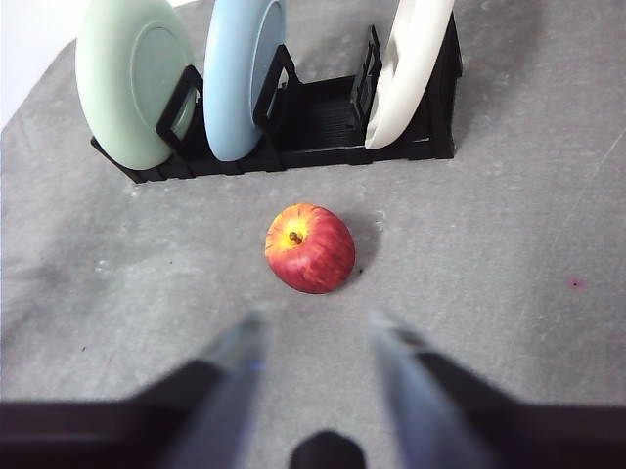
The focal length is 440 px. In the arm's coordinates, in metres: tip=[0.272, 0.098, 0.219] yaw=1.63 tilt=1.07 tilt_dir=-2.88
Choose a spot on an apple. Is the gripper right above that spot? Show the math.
Apple: at (309, 244)
Spot straight below the gripper: (429, 459)
Offset right in the image ≈ -0.058 m
Offset up in the image ≈ 0.138 m
Image right, in the arm's axes = (cos(yaw), sin(yaw)) = (cos(1.63), sin(1.63)) = (-0.059, 0.998)
Image up, in the arm's axes = (-sin(yaw), cos(yaw)) = (-0.998, -0.059)
Move = offset right * image right + offset up * image up = -0.058 * (-0.059, 0.998) + 0.138 * (-0.998, -0.059) = (-0.134, -0.066) m
New position = tip + move = (0.272, 0.098) + (-0.134, -0.066) = (0.138, 0.032) m
Distance to move = sqrt((-0.134)^2 + (-0.066)^2) = 0.149 m
Lined up (within 0.02 m)? 0.149 >= 0.02, so no
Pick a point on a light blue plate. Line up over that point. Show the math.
Light blue plate: at (246, 31)
Spot straight below the gripper: (429, 459)
Offset right in the image ≈ -0.075 m
Offset up in the image ≈ 0.282 m
Image right, in the arm's axes = (cos(yaw), sin(yaw)) = (cos(1.63), sin(1.63)) = (-0.059, 0.998)
Image up, in the arm's axes = (-sin(yaw), cos(yaw)) = (-0.998, -0.059)
Move = offset right * image right + offset up * image up = -0.075 * (-0.059, 0.998) + 0.282 * (-0.998, -0.059) = (-0.277, -0.091) m
New position = tip + move = (0.272, 0.098) + (-0.277, -0.091) = (-0.005, 0.007) m
Distance to move = sqrt((-0.277)^2 + (-0.091)^2) = 0.292 m
Lined up before the move (within 0.02 m)? 0.292 >= 0.02, so no
